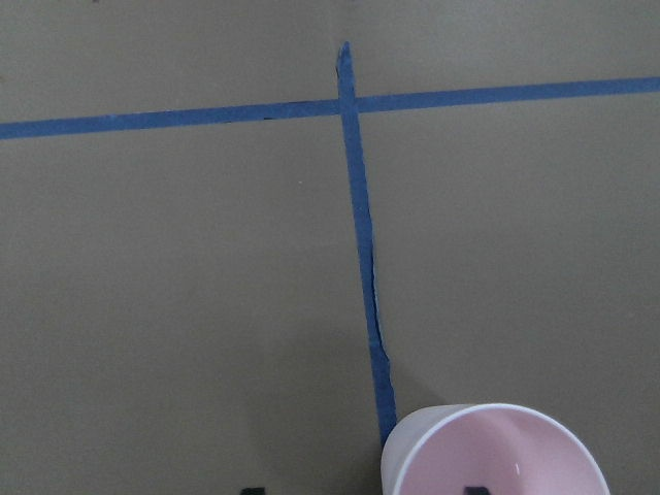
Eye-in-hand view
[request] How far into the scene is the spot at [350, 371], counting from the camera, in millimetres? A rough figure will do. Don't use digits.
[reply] two hundred fifty-one millimetres
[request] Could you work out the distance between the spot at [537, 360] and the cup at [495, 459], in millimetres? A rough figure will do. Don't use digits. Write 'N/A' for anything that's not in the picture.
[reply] fifty-six millimetres
